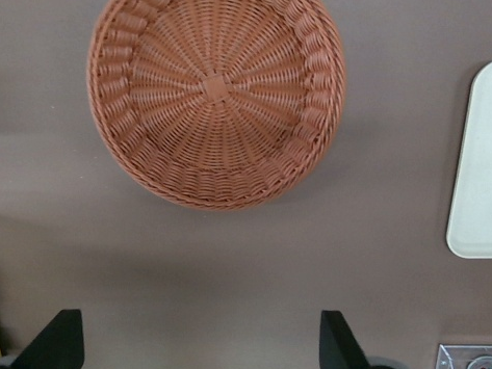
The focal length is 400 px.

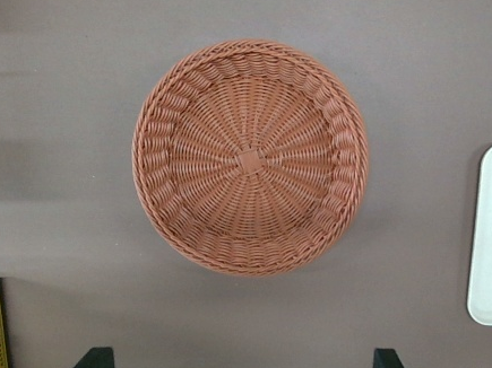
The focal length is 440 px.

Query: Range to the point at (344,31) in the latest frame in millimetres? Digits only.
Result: 573
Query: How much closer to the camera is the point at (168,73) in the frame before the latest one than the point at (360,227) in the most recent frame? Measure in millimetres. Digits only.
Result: 108
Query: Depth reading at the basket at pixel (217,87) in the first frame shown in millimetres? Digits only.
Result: 502
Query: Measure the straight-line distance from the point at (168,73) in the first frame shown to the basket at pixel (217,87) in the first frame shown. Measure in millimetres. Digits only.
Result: 61
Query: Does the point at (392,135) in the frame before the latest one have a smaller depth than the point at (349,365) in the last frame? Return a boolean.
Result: True
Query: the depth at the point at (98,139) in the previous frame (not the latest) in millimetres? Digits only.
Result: 533
